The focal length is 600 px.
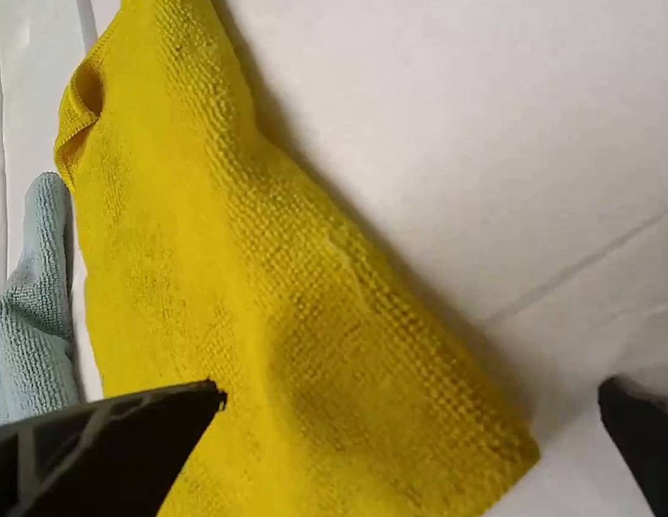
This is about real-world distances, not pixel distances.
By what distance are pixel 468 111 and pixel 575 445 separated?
0.069 metres

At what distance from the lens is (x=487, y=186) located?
114mm

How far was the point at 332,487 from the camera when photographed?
13.0 cm

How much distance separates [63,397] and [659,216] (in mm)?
243

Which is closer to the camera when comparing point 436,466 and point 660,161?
point 660,161

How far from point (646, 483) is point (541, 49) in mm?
80

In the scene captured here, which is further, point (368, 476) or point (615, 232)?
point (368, 476)

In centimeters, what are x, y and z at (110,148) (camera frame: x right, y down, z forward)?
(-8.8, -4.2, 23.4)

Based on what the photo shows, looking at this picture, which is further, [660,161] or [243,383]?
[243,383]

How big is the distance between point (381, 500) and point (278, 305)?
49 mm

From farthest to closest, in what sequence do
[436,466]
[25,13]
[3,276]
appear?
1. [25,13]
2. [3,276]
3. [436,466]

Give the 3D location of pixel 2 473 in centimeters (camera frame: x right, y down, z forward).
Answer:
(-4.3, 2.8, 7.7)

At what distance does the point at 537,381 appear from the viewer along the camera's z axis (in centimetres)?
11.0

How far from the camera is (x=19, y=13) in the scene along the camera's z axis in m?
0.685

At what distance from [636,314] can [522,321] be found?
21 mm

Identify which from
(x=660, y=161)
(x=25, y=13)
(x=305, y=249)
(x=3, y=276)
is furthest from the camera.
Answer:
(x=25, y=13)

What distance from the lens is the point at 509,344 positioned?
11.2cm

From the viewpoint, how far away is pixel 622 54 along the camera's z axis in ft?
0.317

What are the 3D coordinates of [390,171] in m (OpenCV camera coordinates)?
(0.012, -0.020, 0.133)

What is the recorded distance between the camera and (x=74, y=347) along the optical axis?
288 mm

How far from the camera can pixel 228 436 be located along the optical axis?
0.529ft

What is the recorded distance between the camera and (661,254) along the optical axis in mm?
95
